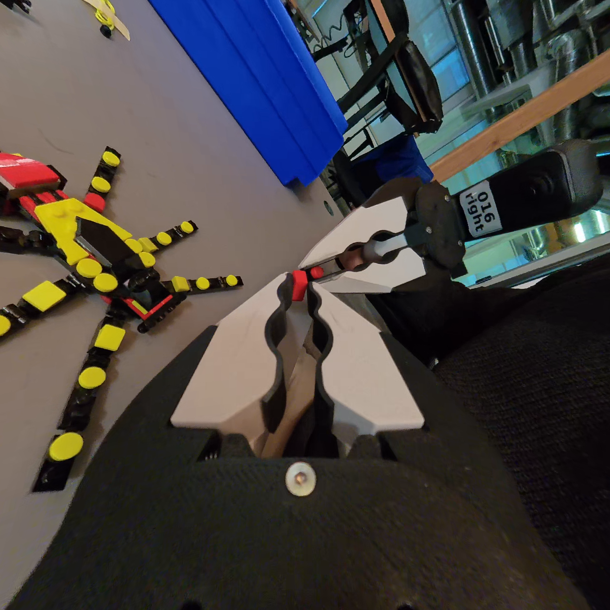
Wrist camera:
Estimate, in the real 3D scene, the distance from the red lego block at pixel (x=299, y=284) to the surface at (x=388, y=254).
90 mm
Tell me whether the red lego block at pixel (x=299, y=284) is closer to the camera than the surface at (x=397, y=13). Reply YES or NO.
YES
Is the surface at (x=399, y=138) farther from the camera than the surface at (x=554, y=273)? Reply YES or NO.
YES
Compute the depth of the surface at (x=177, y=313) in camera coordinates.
152 mm
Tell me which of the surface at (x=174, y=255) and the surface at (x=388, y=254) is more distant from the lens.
the surface at (x=388, y=254)
